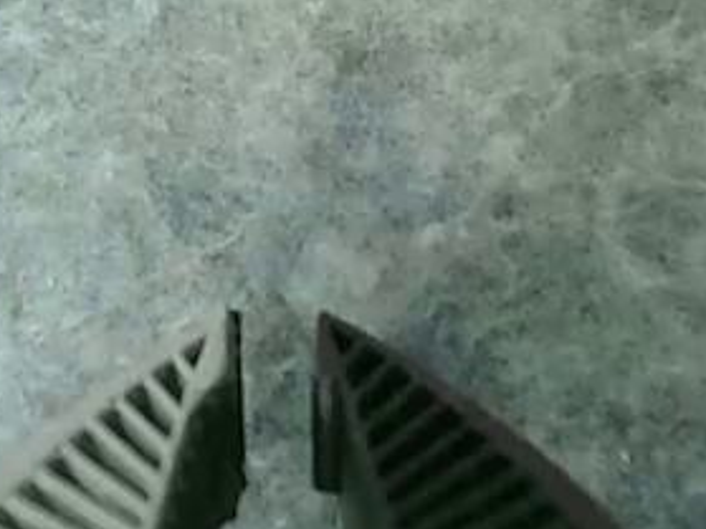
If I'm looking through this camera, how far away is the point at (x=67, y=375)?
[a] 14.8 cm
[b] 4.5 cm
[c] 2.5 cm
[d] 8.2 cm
[a]
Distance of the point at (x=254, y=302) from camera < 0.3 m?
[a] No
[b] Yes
[b]
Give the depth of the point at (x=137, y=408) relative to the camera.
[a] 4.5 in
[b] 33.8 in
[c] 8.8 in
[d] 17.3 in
[a]
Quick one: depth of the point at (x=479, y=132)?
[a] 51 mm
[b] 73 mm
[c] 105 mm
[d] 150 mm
[d]
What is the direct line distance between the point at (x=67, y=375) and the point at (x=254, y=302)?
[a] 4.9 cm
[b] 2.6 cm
[b]
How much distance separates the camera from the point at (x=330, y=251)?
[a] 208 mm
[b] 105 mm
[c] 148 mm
[c]
